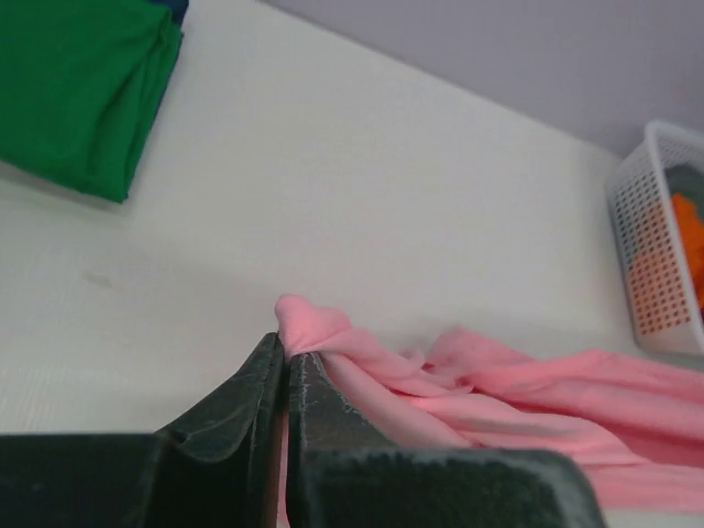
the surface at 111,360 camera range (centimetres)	39.0
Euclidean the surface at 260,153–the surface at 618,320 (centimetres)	54.0
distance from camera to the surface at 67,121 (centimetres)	38.6
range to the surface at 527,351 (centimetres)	59.2
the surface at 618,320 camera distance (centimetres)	68.5
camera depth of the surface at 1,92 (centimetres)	37.6
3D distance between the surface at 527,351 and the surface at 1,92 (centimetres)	60.9
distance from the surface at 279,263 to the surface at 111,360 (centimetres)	18.5
